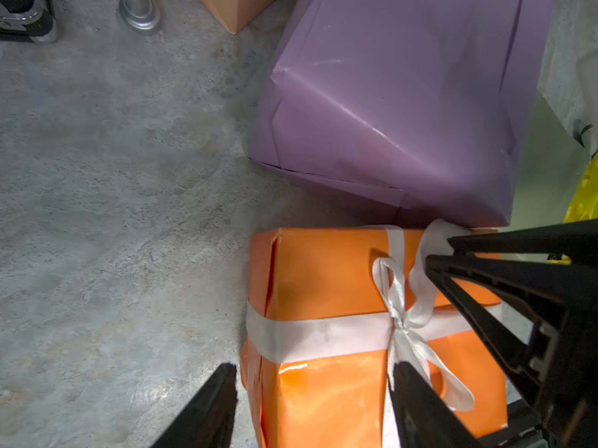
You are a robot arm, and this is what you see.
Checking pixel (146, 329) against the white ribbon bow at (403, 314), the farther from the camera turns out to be pixel (146, 329).
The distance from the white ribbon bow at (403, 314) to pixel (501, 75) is 6.3 inches.
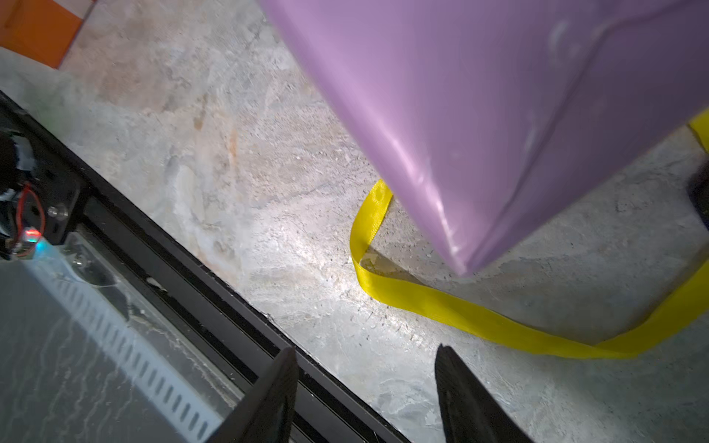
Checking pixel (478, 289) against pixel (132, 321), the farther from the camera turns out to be pixel (132, 321).
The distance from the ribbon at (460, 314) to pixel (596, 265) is 3.4 inches.
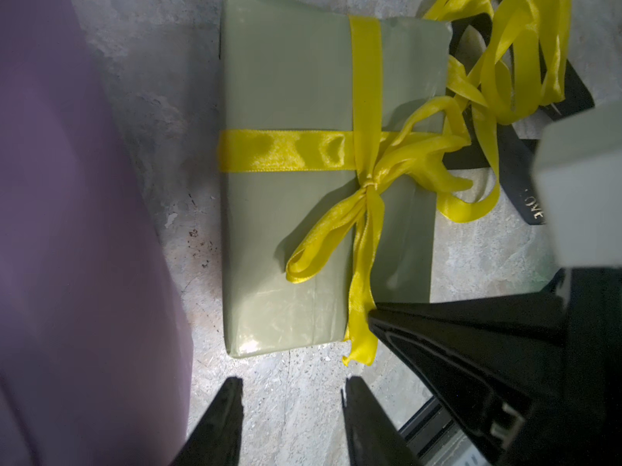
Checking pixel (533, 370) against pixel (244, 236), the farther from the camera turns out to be pixel (244, 236).
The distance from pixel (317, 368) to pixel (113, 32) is 10.6 inches.
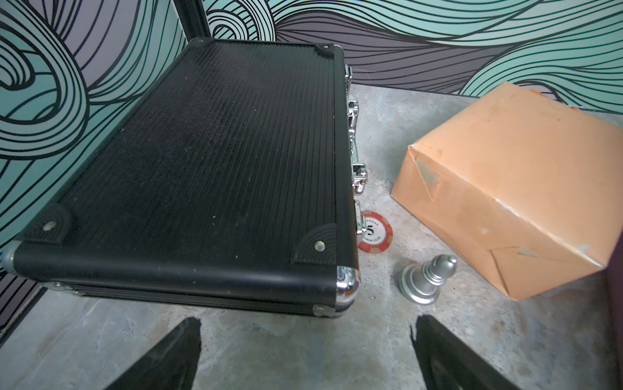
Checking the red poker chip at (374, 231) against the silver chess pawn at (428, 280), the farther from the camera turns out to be the red poker chip.
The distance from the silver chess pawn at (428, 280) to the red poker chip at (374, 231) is 2.4 inches.
